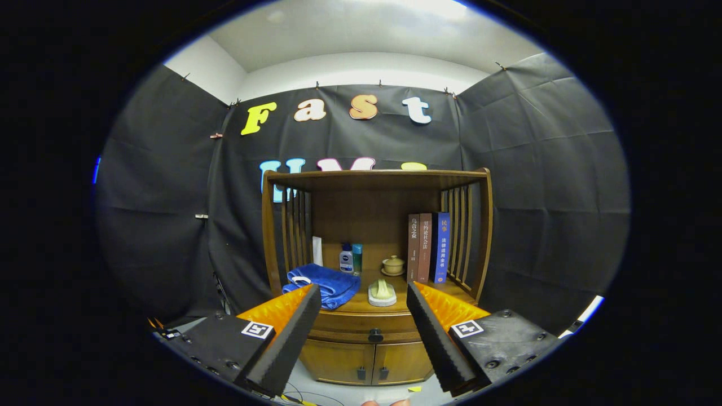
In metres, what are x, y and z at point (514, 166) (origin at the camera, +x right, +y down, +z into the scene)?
(0.825, -0.280, 0.748)

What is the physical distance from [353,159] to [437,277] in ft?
2.999

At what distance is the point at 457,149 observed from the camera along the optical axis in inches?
45.46

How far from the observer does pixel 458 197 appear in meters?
0.579

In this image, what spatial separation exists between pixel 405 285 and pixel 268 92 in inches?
75.92

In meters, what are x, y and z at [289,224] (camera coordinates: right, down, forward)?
(-0.242, 0.052, 0.551)

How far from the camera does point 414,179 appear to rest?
18.72 inches

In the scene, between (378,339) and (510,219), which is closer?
(378,339)

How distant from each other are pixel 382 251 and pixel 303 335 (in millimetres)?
671

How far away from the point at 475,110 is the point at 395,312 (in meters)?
1.511

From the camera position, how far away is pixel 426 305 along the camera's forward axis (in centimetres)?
9.7

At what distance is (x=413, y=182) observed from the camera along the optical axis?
0.522 m

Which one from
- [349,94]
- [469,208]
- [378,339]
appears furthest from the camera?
[349,94]

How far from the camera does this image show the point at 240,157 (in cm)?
106.2

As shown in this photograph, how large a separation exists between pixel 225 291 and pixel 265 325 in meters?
1.485

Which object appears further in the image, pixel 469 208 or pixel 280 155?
pixel 280 155

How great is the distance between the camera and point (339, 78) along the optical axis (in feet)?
4.011

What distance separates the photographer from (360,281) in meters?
0.547

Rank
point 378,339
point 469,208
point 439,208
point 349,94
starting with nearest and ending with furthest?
1. point 378,339
2. point 469,208
3. point 439,208
4. point 349,94

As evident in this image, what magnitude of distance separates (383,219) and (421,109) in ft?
3.623

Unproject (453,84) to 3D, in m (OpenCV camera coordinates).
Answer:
(0.869, -1.417, 1.234)

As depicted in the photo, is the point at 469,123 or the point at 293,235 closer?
the point at 293,235

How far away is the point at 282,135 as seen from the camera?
1.113 m
